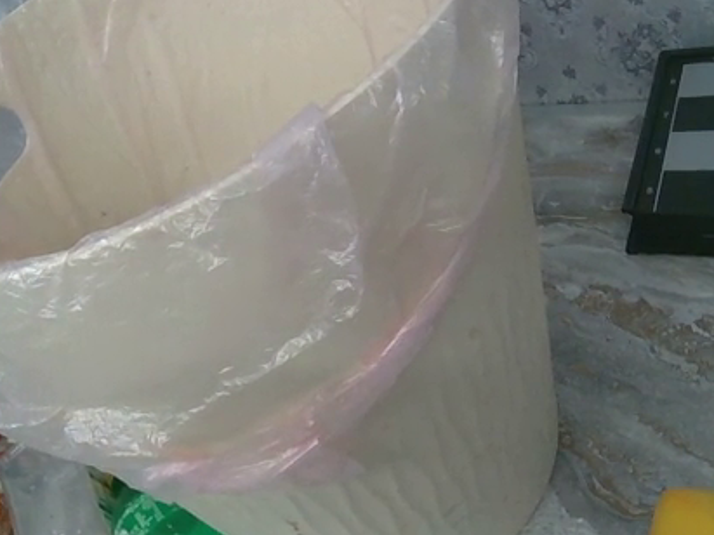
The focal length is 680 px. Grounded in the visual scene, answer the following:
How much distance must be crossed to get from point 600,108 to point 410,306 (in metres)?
0.462

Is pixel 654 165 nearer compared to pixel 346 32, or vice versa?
pixel 346 32

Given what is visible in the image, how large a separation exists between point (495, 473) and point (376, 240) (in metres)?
0.185

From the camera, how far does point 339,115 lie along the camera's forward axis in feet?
0.520

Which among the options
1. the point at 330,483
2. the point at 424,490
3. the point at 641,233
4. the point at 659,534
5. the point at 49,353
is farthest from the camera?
the point at 641,233

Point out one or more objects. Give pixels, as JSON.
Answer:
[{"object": "clear liner", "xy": [188, 290]}]

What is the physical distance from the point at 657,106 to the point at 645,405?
0.231 metres

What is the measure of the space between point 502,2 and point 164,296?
0.121 m

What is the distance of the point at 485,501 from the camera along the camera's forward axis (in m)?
0.324

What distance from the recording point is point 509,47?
0.191 meters

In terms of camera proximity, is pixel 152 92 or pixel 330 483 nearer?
pixel 330 483

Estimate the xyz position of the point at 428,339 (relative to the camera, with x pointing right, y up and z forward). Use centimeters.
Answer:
(2.3, -2.3, 22.1)

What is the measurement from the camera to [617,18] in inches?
22.15

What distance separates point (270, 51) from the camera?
386 mm

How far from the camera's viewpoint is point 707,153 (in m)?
0.464

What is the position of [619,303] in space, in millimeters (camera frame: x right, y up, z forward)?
(171, -23, 456)

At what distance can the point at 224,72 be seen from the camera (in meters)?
0.392

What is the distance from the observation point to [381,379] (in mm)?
214
